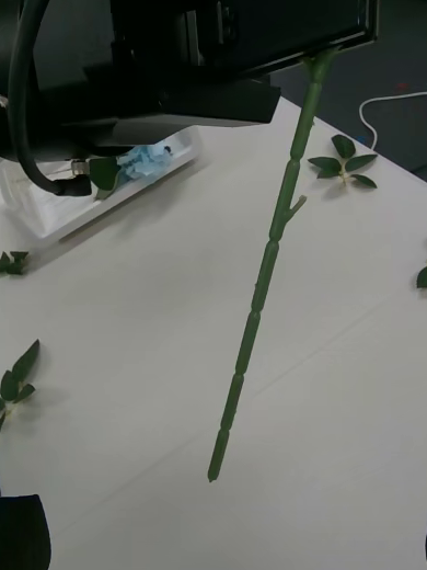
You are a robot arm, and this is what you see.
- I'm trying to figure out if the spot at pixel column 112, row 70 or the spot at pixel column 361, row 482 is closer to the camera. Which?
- The spot at pixel column 112, row 70.
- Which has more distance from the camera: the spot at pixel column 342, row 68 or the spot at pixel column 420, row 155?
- The spot at pixel column 342, row 68.
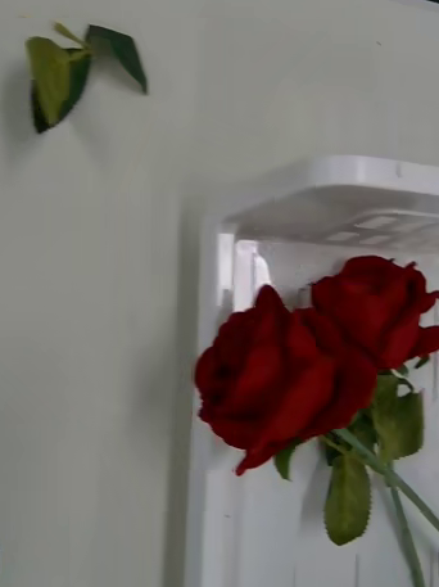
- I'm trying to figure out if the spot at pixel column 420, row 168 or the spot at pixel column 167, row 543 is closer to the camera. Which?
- The spot at pixel column 420, row 168.
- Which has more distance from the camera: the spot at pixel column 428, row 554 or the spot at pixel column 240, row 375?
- The spot at pixel column 428, row 554.
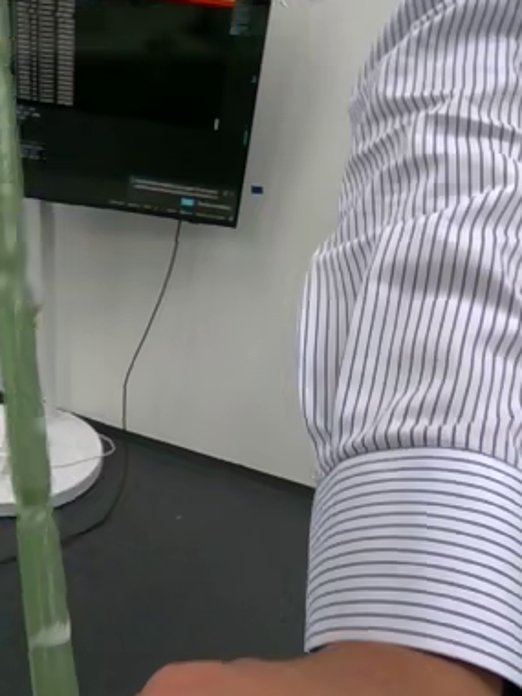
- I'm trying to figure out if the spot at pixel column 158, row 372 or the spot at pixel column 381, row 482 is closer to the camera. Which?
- The spot at pixel column 381, row 482.
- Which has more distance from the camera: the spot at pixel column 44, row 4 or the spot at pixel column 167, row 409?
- The spot at pixel column 167, row 409.
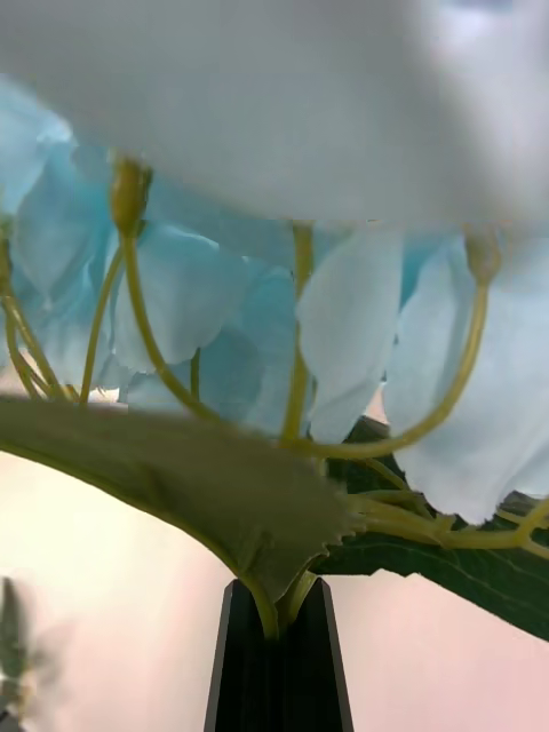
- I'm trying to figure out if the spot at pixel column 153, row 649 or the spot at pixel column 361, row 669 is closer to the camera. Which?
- The spot at pixel column 361, row 669.
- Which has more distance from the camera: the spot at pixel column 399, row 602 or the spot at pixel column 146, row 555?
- The spot at pixel column 146, row 555.
